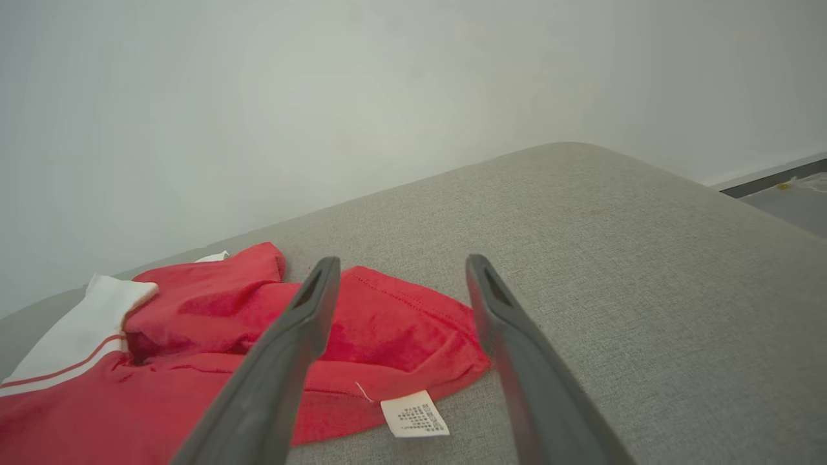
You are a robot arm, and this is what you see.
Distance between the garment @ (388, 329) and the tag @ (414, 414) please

0.055 meters.

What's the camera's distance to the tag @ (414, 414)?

0.172 meters.

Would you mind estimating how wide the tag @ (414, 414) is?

0.028 meters.

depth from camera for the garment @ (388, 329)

0.207 meters.

